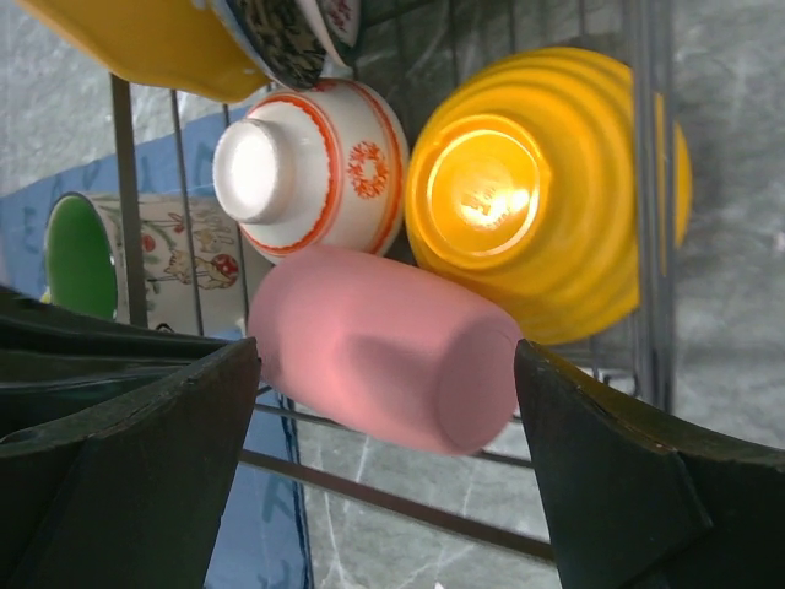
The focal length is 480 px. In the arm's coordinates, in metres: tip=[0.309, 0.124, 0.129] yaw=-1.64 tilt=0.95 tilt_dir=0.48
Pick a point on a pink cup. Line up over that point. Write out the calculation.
Pink cup: pixel (374, 342)
Going straight down, the gripper lands at: (399, 347)
Error right in the image ≈ -0.010 m
Error up in the image ≈ 0.000 m
Image right, in the arm's axes = (cos(yaw), sin(yaw)) = (cos(-1.64), sin(-1.64)) = (-0.069, -0.998)
Image up, in the arm's axes = (-sin(yaw), cos(yaw)) = (0.998, -0.069)
Move = error right × image right + error up × image up = -0.010 × (-0.069, -0.998) + 0.000 × (0.998, -0.069) = (0.001, 0.010) m
Goal = tip + move = (0.309, 0.124) + (0.001, 0.010) = (0.310, 0.134) m
Length of the move = √(0.001² + 0.010²) = 0.010 m
Lined up before the move (within 0.02 m)? 0.010 < 0.02, so yes
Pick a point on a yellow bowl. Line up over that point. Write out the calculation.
Yellow bowl: pixel (521, 184)
Going straight down, the gripper lands at: (399, 347)
Error right in the image ≈ 0.024 m
Error up in the image ≈ 0.053 m
Image right, in the arm's axes = (cos(yaw), sin(yaw)) = (cos(-1.64), sin(-1.64)) = (-0.069, -0.998)
Image up, in the arm's axes = (-sin(yaw), cos(yaw)) = (0.998, -0.069)
Move = error right × image right + error up × image up = 0.024 × (-0.069, -0.998) + 0.053 × (0.998, -0.069) = (0.051, -0.028) m
Goal = tip + move = (0.309, 0.124) + (0.051, -0.028) = (0.360, 0.096) m
Length of the move = √(0.051² + (-0.028)²) = 0.058 m
Lined up before the move (within 0.02 m)? 0.058 ≥ 0.02, so no
